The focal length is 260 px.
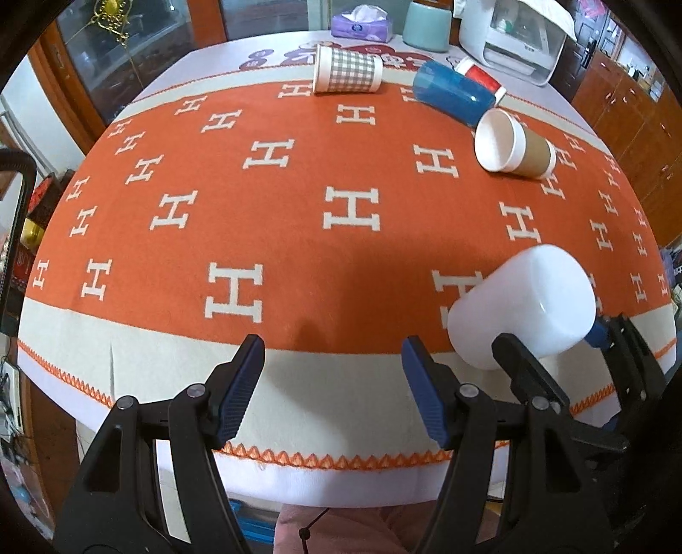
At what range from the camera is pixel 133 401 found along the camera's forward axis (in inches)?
2.28

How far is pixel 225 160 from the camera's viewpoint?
0.252 meters

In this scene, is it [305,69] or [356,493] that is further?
[305,69]

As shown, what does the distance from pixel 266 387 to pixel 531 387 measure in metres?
0.159

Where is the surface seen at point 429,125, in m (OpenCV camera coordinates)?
(0.119, -0.179, 0.279)

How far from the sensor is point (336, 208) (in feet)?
0.727

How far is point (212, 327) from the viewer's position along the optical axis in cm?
17.9

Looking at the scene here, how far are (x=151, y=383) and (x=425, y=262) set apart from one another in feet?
0.795

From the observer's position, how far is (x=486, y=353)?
0.137m

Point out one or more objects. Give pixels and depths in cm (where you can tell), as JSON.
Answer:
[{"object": "orange H-patterned cloth", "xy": [298, 203], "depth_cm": 22.4}, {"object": "tissue box", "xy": [362, 24]}, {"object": "brown-sleeved cup", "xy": [513, 143], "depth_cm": 19.8}, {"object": "blue cup", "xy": [454, 92], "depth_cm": 25.8}, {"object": "red cup", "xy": [482, 77], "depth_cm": 26.2}, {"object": "checked cup", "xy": [346, 70], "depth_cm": 26.3}]

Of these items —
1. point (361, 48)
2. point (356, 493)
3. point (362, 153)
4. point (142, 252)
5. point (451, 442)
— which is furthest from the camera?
point (361, 48)

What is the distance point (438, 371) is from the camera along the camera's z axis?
0.088m

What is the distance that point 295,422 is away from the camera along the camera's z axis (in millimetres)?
151

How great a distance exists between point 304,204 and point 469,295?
152mm

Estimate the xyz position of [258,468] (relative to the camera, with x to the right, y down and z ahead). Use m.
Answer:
(-0.052, 0.137, 0.135)

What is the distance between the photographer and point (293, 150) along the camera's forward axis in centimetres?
25.5

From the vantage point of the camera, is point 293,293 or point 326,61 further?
point 326,61

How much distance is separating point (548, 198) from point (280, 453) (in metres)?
0.379
